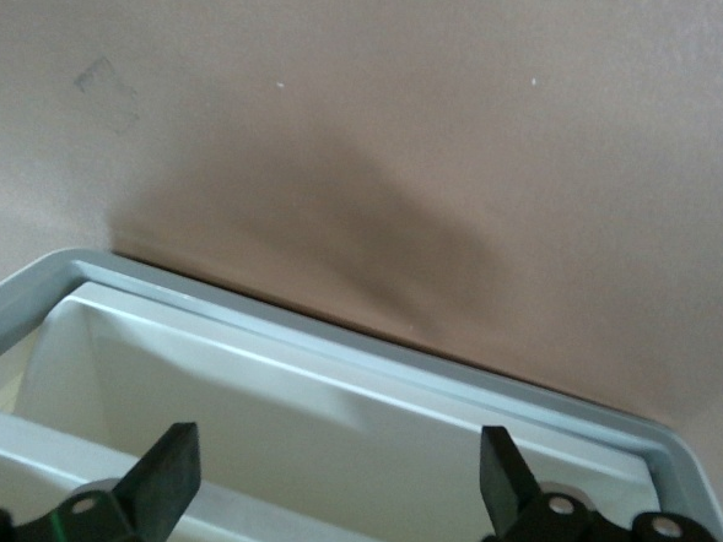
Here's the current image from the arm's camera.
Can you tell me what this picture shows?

A close view from above of a pale container-like object with a grey rim against a plain brownish surface, with two black gripper fingers at the bottom edge.

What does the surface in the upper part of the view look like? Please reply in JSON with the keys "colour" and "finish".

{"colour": "brownish grey", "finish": "mostly plain, with a few small pale specks and a faint mark"}

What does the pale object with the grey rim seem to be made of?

Plastic, by the look of it

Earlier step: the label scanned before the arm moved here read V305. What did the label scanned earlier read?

V305

Does the point at pixel <344, 390> appear deeper in the image than the surface at <443, 119>?

yep

